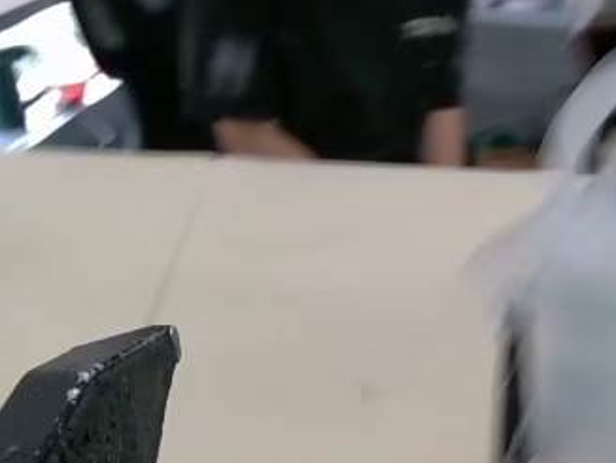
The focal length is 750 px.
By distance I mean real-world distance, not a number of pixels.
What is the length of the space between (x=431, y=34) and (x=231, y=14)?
0.885 ft

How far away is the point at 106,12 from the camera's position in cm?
98.1

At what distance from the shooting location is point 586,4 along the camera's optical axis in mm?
172

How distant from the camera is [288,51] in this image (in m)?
0.965

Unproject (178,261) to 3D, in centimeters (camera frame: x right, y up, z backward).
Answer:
(-9.5, -2.3, -56.0)

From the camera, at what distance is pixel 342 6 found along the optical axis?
0.953 m

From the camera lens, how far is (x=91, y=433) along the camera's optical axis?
0.073m

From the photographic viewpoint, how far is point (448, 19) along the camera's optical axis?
1022 millimetres

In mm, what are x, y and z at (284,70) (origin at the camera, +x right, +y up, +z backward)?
(-28, 204, -977)

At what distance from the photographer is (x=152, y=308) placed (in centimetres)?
50.6

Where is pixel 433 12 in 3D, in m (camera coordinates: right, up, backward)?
(0.168, 0.290, -1.003)

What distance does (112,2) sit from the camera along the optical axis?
38.44 inches

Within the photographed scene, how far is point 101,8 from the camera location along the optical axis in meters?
0.979
